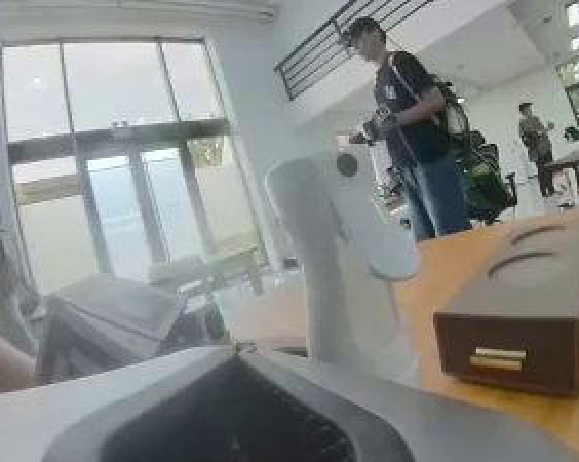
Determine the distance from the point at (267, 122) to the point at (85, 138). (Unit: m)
3.79

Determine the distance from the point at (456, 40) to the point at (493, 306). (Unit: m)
5.83

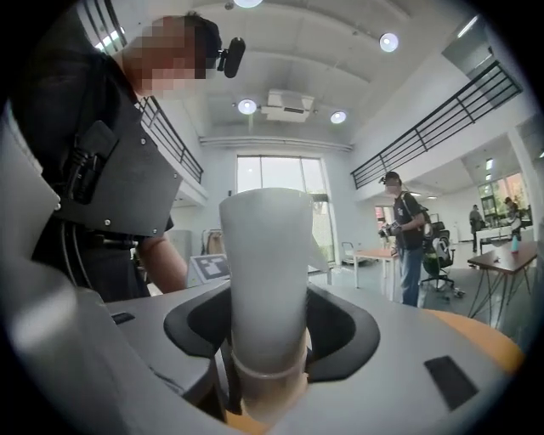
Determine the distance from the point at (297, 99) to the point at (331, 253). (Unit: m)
6.70

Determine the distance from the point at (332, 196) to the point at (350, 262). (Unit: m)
3.08

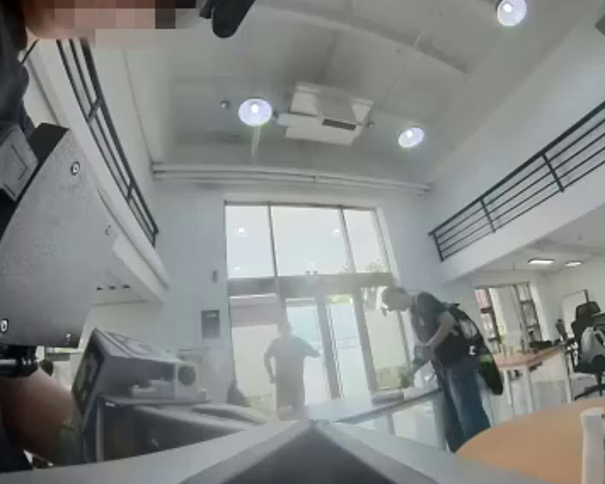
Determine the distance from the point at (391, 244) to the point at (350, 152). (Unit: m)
2.87

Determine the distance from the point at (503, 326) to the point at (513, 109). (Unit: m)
6.39

